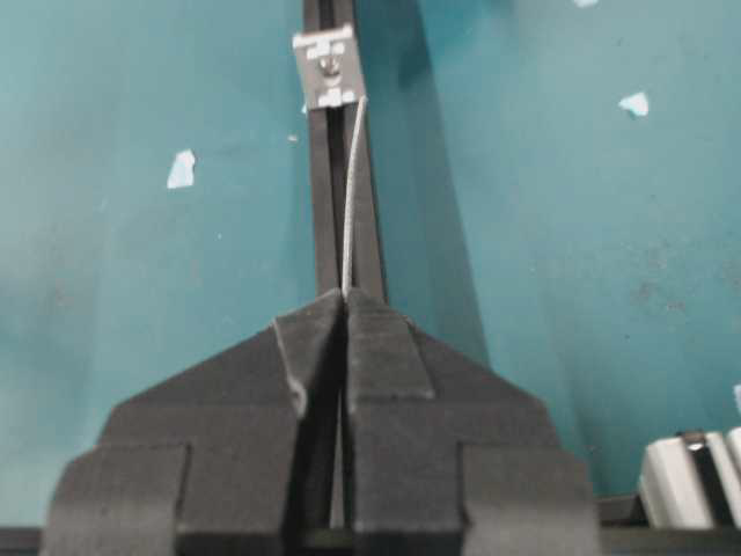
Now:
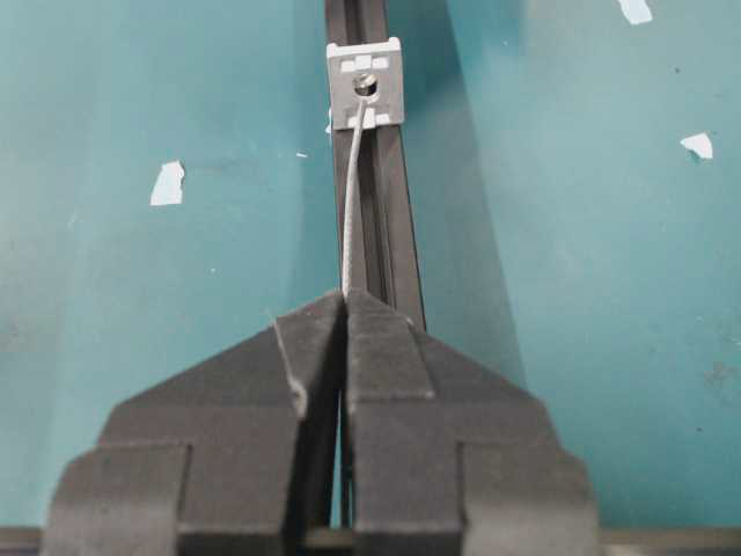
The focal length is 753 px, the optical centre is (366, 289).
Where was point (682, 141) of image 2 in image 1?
[621, 102]
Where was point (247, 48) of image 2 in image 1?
[245, 53]
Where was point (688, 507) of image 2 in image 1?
[615, 401]
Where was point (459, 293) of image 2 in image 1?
[424, 242]
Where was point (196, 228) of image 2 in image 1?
[204, 204]
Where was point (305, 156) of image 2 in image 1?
[295, 139]
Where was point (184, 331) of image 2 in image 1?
[196, 287]
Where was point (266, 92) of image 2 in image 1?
[262, 88]
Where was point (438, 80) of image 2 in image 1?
[408, 67]
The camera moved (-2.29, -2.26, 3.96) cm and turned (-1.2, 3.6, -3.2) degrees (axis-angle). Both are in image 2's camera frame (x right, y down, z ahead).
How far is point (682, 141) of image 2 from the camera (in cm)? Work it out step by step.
Same point in image 1: (621, 102)
Lens distortion: small
With the camera's turn undone = (621, 102) rotated by (1.2, -3.6, 3.2) degrees = (581, 102)
Disparity in x = 581 - 682 = -101 px
Pixels from centre = 581 - 366 = 215 px
Depth = (focal length * move right - pixels from centre * move ahead) / disparity = (753 * (-2.29) - 215 * 3.96) / (-101) = (-1724.37 - 851.4) / (-101) = -2575.77 / (-101) = 25.5 cm
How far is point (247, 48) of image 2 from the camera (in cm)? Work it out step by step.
Same point in image 1: (245, 53)
Lens distortion: small
With the camera's turn undone = (245, 53) rotated by (1.2, -3.6, 3.2) degrees = (209, 25)
Disparity in x = 209 - 247 = -38 px
Pixels from centre = 209 - 366 = -157 px
Depth = (focal length * move right - pixels from centre * move ahead) / disparity = (753 * (-2.29) - (-157) * 3.96) / (-38) = (-1724.37 - (-621.72)) / (-38) = -1102.65 / (-38) = 29.0 cm
